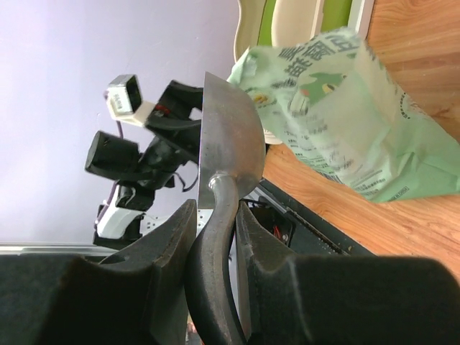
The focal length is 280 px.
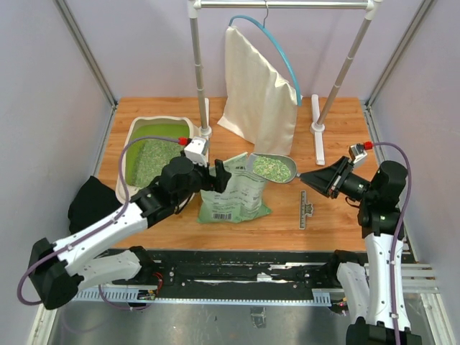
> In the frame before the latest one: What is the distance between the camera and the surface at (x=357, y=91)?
20.7 cm
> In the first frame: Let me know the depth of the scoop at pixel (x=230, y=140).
14.8 cm
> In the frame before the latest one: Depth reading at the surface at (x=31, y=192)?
83.0 cm
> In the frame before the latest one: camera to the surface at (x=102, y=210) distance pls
59.8 cm
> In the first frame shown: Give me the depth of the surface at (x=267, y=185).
77.7 cm
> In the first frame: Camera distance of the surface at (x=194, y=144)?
35.3 cm
